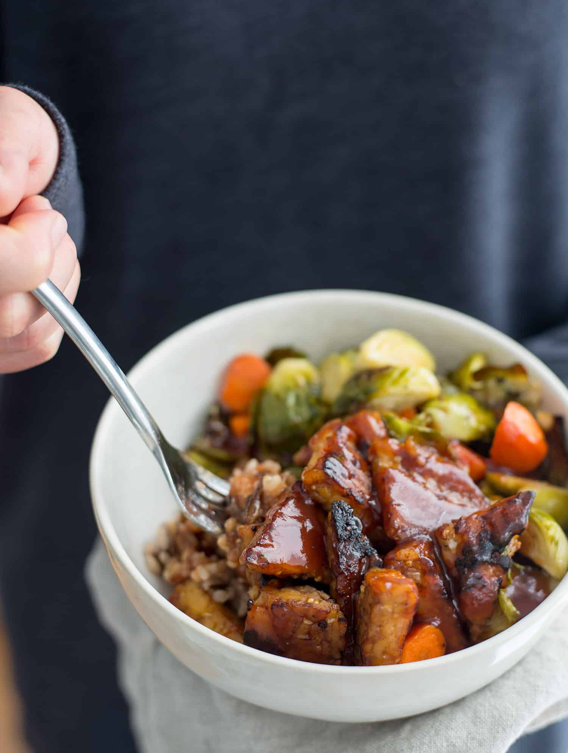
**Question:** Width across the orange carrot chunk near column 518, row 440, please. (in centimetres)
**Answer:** 2.0 centimeters

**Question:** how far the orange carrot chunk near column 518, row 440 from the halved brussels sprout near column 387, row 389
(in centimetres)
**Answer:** 5.4 centimeters

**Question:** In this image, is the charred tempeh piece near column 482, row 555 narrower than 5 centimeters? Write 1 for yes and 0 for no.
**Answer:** 1

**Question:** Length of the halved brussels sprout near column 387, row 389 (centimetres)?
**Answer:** 4.1 centimeters

